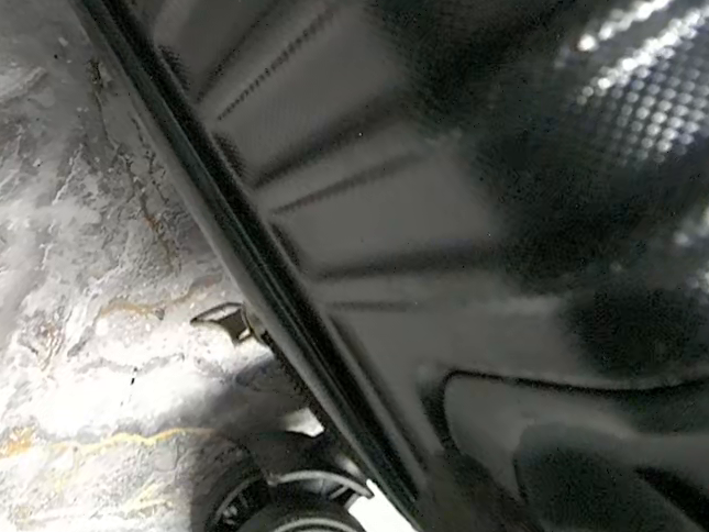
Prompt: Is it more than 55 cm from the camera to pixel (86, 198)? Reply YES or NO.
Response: NO.

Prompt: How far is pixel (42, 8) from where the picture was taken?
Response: The depth is 25.2 cm.

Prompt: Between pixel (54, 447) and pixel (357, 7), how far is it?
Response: It's about 21.7 cm.

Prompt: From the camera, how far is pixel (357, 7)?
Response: Estimated at 8.2 cm.

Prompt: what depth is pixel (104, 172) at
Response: The camera is 26.0 cm from pixel (104, 172).

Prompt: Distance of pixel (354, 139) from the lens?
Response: Approximately 9.7 cm.

